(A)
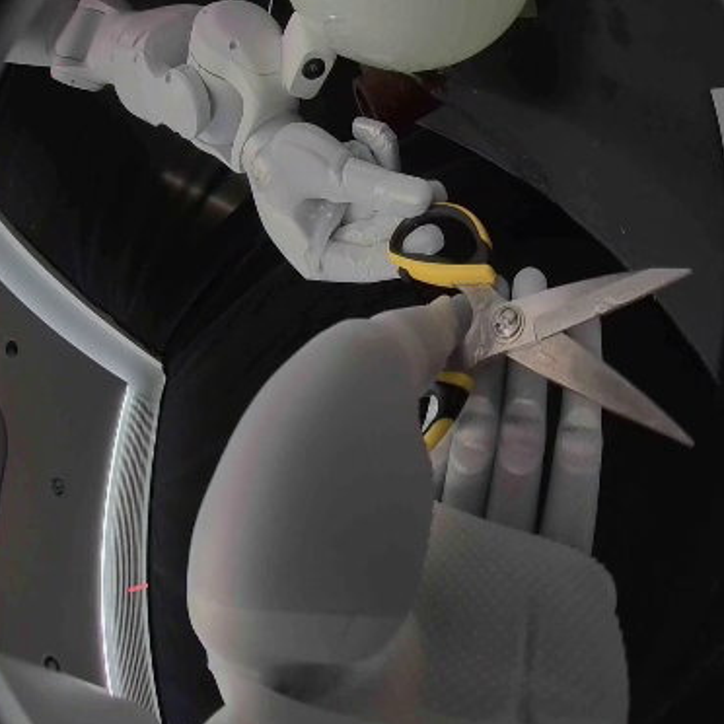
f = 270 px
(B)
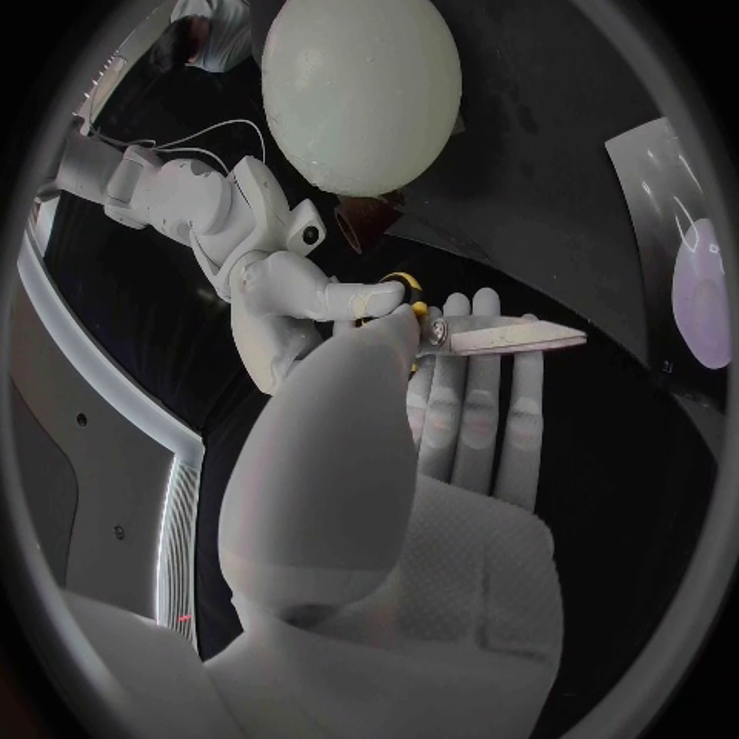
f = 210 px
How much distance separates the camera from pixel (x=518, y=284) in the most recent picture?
approximately 0.216 metres
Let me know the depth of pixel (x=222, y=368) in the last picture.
approximately 1.167 metres
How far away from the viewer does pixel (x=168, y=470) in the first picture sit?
approximately 1.091 metres
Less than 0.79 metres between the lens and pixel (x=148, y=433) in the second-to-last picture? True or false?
false
